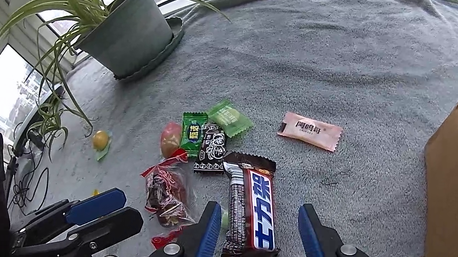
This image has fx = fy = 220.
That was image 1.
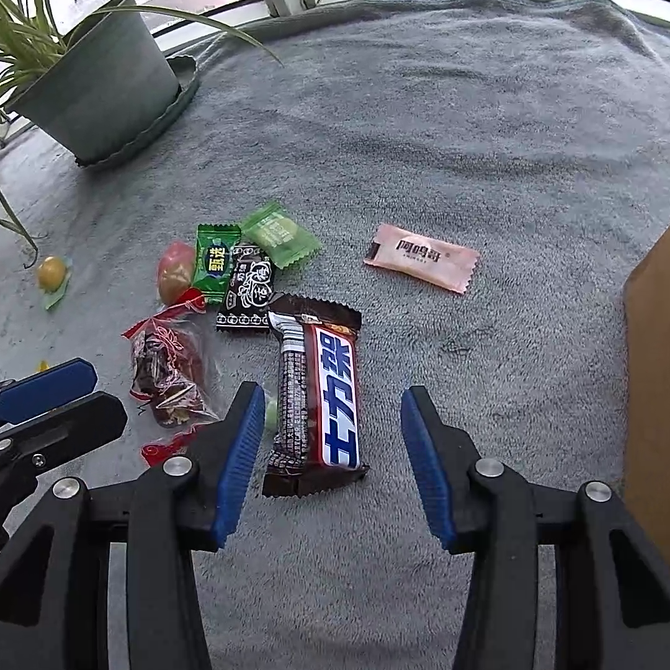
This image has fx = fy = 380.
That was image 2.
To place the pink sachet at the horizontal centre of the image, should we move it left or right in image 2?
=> left
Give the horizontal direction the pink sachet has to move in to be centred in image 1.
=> left
